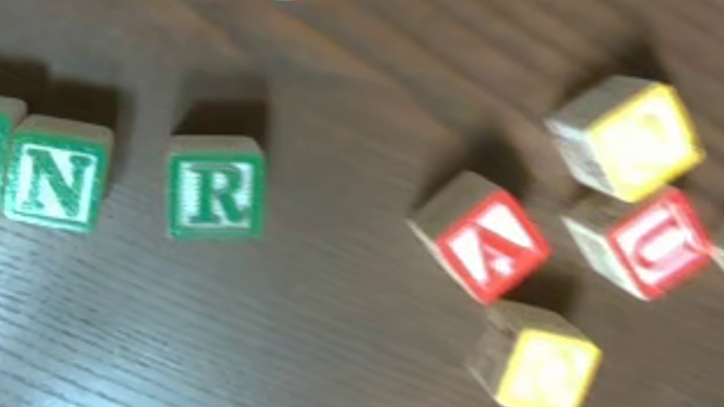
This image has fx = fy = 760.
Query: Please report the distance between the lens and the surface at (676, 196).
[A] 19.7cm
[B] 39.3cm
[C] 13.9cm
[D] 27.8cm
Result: D
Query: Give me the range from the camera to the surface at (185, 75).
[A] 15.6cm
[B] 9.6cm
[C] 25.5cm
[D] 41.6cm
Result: C
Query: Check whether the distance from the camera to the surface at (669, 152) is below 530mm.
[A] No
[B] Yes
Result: B
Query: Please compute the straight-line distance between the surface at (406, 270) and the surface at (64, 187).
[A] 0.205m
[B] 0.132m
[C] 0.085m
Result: B
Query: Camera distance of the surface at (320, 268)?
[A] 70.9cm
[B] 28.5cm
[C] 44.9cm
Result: B
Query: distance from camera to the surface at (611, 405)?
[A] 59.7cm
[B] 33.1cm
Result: B
